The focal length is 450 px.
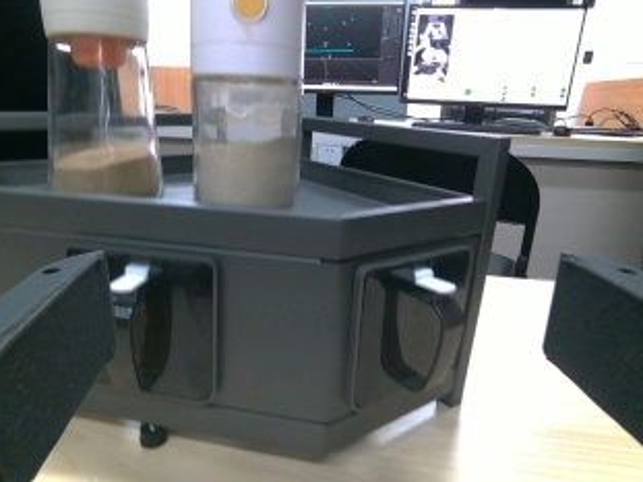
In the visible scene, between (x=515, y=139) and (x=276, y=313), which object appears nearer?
(x=276, y=313)

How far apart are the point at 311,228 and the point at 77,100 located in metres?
0.156

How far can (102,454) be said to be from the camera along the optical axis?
227mm

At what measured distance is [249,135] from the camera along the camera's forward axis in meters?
0.217

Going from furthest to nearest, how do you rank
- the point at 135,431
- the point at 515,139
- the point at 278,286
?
the point at 515,139 → the point at 135,431 → the point at 278,286

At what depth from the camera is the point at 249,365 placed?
0.210 m

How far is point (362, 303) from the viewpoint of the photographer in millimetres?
199

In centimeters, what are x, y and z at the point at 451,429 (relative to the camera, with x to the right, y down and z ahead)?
(7.6, 11.1, 27.3)

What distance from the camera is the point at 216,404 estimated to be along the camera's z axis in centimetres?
22.0

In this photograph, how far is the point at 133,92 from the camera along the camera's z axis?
0.247 metres

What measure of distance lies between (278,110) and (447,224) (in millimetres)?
99

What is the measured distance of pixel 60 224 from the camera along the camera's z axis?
21.2cm

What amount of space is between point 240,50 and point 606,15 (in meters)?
3.882

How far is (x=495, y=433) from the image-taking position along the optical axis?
273 mm

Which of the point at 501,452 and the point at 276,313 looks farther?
the point at 501,452

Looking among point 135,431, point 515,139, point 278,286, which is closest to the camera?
point 278,286

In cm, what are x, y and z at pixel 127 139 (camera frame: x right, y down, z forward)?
(-10.9, -5.7, 24.4)

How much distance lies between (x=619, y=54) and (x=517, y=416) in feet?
12.473

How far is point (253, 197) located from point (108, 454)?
15.4cm

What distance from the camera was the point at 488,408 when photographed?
0.297 meters

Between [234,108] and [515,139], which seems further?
[515,139]

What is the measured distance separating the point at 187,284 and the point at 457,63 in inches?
69.86

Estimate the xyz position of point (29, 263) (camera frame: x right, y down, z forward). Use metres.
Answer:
(-0.152, 0.012, 0.222)
